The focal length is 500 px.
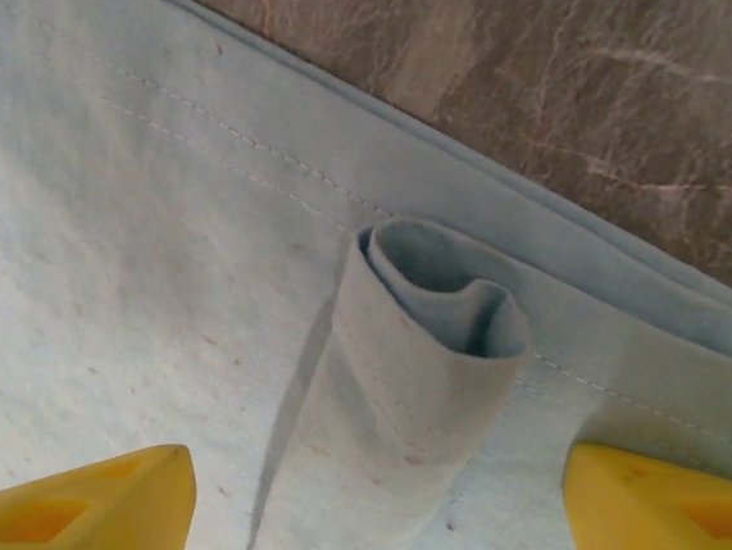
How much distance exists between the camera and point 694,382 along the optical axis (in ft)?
0.26

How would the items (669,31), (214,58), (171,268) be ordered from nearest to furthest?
(669,31) → (214,58) → (171,268)

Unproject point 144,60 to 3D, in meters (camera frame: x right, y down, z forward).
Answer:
(-0.040, -0.038, 0.090)

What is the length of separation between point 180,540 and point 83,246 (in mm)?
68

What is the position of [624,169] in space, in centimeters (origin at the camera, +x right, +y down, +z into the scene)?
(3.7, -1.5, 7.1)

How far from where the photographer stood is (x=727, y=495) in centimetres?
6.9

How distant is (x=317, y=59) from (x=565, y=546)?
0.348 ft

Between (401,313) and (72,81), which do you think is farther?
(72,81)

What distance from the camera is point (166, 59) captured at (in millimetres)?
89

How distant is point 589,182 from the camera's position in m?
0.07

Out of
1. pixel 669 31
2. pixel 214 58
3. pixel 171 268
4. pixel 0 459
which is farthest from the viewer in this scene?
pixel 0 459

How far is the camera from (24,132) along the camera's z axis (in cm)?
10.8

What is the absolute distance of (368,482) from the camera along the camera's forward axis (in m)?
0.10

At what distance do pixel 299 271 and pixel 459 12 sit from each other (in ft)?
0.17

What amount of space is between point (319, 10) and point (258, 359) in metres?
0.07

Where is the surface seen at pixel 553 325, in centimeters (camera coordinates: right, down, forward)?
(3.2, 0.8, 8.4)

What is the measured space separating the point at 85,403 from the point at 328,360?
3.49 inches

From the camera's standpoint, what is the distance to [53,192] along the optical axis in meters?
0.11

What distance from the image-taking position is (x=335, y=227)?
0.09m

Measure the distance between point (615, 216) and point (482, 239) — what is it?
2.0 centimetres

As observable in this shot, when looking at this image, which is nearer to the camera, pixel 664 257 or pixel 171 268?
pixel 664 257

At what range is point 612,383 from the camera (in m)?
0.08
